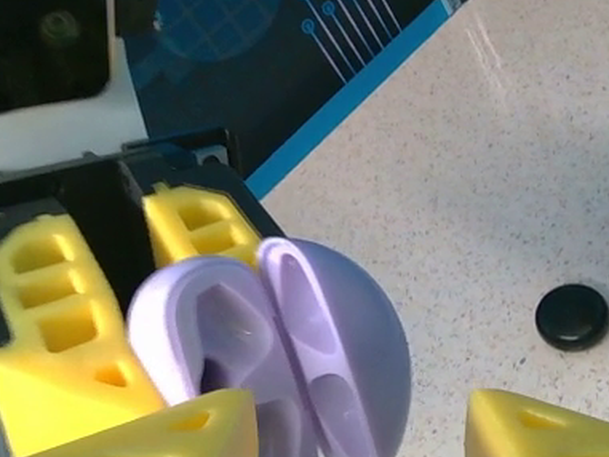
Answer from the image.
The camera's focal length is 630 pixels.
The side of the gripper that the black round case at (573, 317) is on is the right.
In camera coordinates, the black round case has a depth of 16 inches.
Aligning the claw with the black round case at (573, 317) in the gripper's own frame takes 6 inches to the right and 7 inches down.
